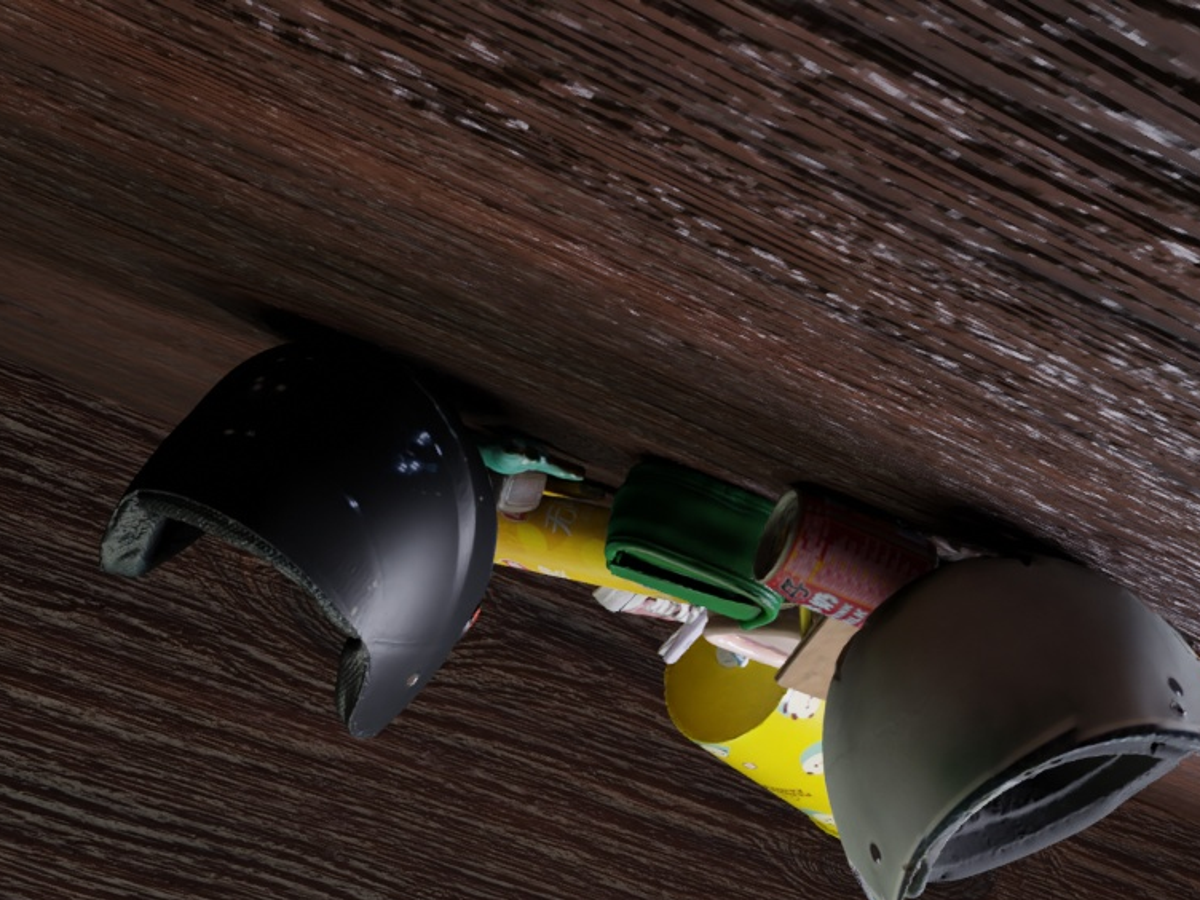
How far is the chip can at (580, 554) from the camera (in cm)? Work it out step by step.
Opposite edges: (494, 558), (676, 598)
True size parallel to the image plane ≈ 15.9 cm
Size in the image = √((676 - 494)² + (598 - 558)²) = 186 px
Focal length ≈ 1460 px
Distance from the camera = focal length × true size / size in the image = 1460 × 15.9 / 186 = 124.8 cm
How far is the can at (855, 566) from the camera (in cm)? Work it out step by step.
Opposite edges: (777, 502), (935, 568)
True size parallel to the image plane ≈ 10.2 cm
Size in the image = √((935 - 777)² + (568 - 502)²) = 171 px
Distance from the camera = focal length × true size / size in the image = 1460 × 10.2 / 171 = 87.1 cm
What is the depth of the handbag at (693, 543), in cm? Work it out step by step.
Opposite edges: (605, 539), (783, 601)
True size parallel to the image plane ≈ 12.9 cm
Size in the image = √((783 - 605)² + (601 - 539)²) = 188 px
Distance from the camera = focal length × true size / size in the image = 1460 × 12.9 / 188 = 100.2 cm
